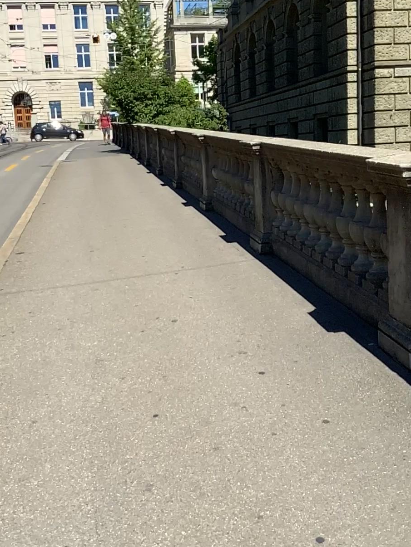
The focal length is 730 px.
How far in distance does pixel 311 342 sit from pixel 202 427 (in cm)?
118

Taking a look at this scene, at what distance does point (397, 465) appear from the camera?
110 inches

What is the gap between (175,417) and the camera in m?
3.34

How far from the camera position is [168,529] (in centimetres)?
249

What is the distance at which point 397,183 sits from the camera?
371 centimetres

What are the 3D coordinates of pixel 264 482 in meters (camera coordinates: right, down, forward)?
(0.22, 0.78, 2.75)

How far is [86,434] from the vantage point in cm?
325

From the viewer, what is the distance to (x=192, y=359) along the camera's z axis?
13.1 ft

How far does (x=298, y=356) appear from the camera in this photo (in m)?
3.97

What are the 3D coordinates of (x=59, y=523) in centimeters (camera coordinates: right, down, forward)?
(-51, 87, 258)

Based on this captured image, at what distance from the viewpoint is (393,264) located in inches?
152

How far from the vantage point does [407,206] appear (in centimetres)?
370

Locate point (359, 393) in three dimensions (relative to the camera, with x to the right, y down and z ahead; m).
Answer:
(0.72, 0.56, 3.44)
